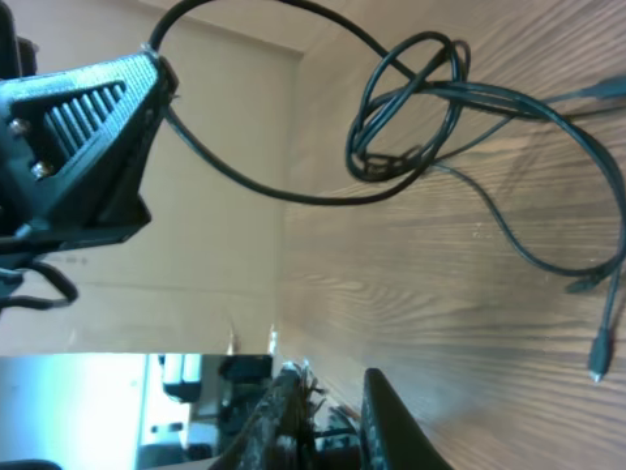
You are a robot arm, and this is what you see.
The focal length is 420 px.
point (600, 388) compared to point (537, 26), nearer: Point (600, 388).
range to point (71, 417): 365.3 centimetres.
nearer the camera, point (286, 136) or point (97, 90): Point (97, 90).
